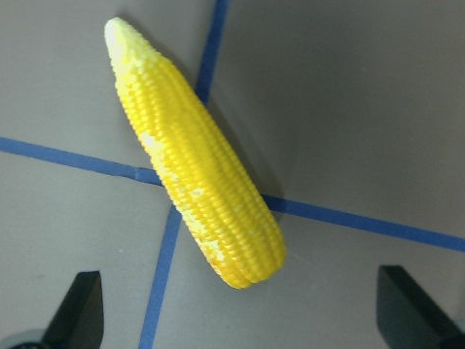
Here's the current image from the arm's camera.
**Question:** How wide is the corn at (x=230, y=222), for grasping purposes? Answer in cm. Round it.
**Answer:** 5

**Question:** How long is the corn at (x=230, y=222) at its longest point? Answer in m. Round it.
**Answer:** 0.19

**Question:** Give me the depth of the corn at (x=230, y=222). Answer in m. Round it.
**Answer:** 0.27

